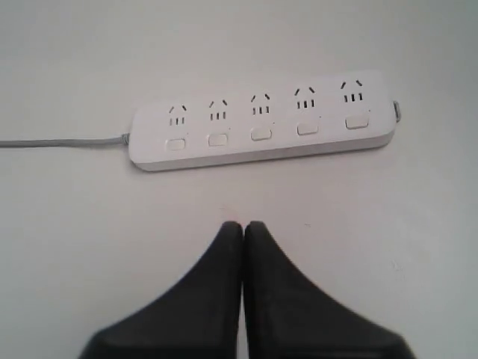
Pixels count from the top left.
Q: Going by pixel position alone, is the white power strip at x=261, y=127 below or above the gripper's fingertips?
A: Above.
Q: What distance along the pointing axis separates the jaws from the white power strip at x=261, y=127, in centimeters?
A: Approximately 21.4 centimeters.
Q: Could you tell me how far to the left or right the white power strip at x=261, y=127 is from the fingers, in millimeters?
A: Right by 21 millimeters.
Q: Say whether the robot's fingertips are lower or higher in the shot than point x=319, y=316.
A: Higher.
